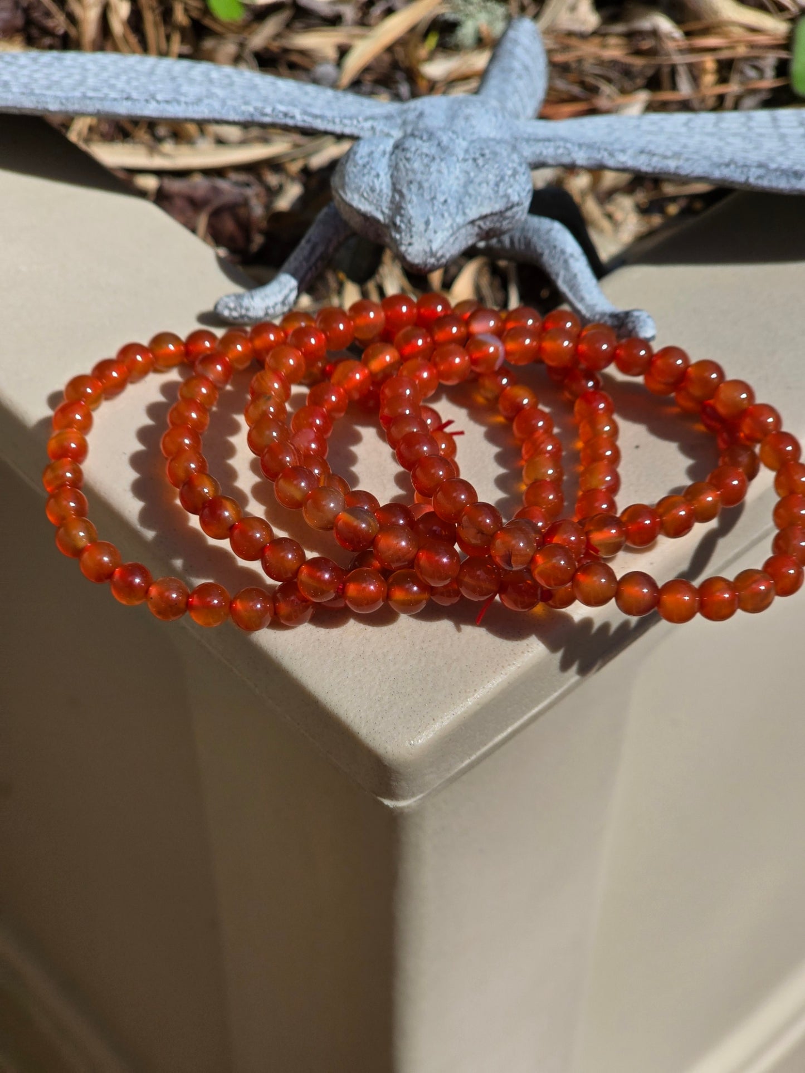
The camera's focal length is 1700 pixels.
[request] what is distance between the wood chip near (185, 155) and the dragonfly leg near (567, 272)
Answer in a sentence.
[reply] The 3D distance between the wood chip near (185, 155) and the dragonfly leg near (567, 272) comes to 107 mm.
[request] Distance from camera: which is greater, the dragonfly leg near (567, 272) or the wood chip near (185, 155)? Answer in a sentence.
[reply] In terms of distance to the camera, between the dragonfly leg near (567, 272) and the wood chip near (185, 155) the larger belongs to the wood chip.
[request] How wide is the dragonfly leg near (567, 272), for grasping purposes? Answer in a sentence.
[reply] The real-world width of the dragonfly leg near (567, 272) is close to 7 mm.
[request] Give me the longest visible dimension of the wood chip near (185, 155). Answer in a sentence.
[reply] The true length of the wood chip near (185, 155), not its pixel size, is 45 mm.
